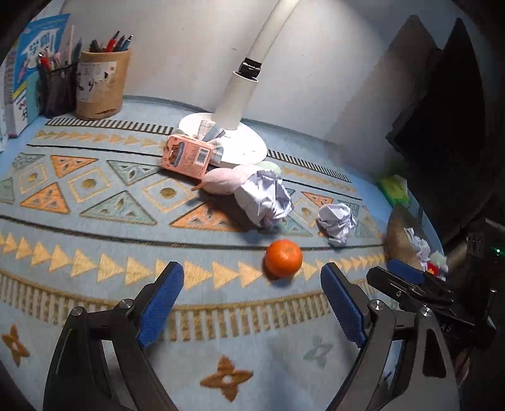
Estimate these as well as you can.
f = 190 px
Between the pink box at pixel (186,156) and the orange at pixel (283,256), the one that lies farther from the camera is the pink box.
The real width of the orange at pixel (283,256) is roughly 4 cm.
